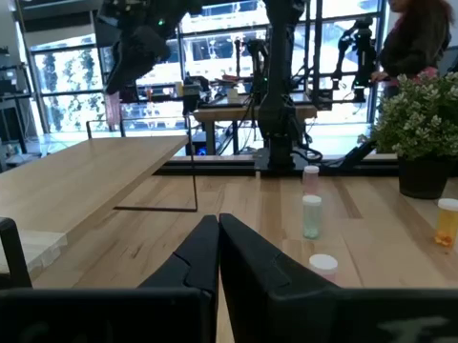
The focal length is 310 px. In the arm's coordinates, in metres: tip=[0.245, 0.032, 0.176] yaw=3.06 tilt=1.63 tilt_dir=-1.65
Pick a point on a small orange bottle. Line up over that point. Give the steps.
Small orange bottle: at (450, 206)
Going straight down, the gripper lands: below the picture
Offset right in the picture ≈ 0.327 m
Offset up in the picture ≈ 0.276 m
Picture right, in the arm's axes = (cos(yaw), sin(yaw)) = (cos(3.06), sin(3.06)) = (-0.997, 0.082)
Picture up, in the arm's axes = (-sin(yaw), cos(yaw)) = (-0.082, -0.997)
Move = offset right × picture right + offset up × picture up = 0.327 × (-0.997, 0.082) + 0.276 × (-0.082, -0.997) = (-0.349, -0.248) m
New position = tip + move = (0.245, 0.032) + (-0.349, -0.248) = (-0.104, -0.216) m
Length of the move = √((-0.349)² + (-0.248)²) = 0.428 m
Lined up already (within 0.02 m)? 0.428 ≥ 0.02, so no
